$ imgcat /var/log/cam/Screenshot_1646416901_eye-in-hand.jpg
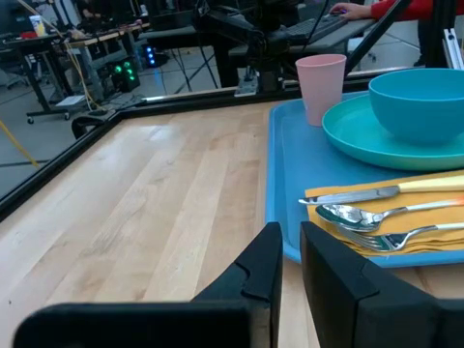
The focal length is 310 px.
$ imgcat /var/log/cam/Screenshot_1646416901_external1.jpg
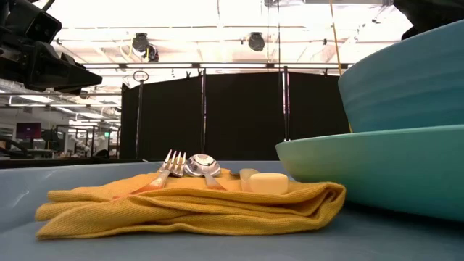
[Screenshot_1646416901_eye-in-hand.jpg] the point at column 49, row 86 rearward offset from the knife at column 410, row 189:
468 centimeters
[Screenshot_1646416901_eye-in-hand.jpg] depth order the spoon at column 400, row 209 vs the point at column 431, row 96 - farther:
the point at column 431, row 96
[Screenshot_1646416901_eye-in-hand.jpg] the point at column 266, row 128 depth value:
58 centimeters
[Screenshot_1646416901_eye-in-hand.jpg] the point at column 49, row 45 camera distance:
400 centimeters
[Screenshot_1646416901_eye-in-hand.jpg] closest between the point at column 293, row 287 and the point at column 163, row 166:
the point at column 293, row 287
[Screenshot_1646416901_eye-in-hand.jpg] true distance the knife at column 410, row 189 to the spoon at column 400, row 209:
4 centimeters
